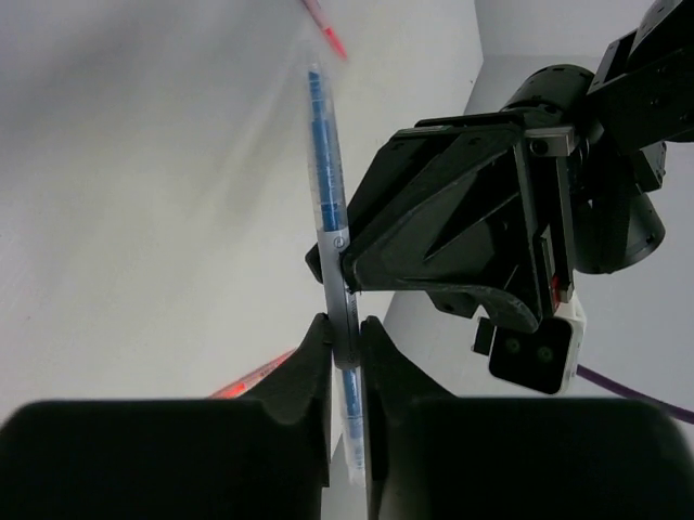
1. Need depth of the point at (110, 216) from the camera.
268mm.
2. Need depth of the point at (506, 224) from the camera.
173mm.
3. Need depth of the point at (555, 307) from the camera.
202mm.
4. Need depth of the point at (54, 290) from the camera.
251mm.
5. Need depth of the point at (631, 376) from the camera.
609mm.
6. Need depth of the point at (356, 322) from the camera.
140mm.
